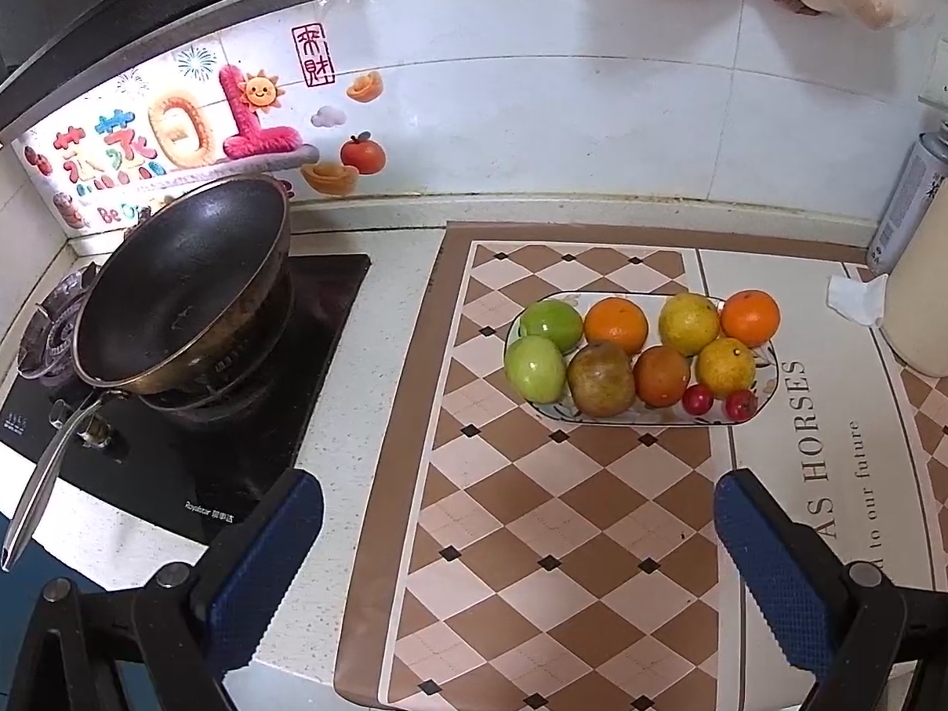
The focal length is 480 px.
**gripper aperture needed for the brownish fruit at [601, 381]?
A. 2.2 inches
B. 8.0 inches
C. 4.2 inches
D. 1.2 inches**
A. 2.2 inches

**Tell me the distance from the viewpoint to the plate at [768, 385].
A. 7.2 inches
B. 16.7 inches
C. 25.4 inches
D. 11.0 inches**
B. 16.7 inches

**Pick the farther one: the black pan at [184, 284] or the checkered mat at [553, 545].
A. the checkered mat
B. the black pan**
B. the black pan

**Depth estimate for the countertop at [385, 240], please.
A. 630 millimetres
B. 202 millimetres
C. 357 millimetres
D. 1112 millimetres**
A. 630 millimetres

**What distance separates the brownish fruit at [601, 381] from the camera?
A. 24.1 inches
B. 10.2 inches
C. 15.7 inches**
C. 15.7 inches

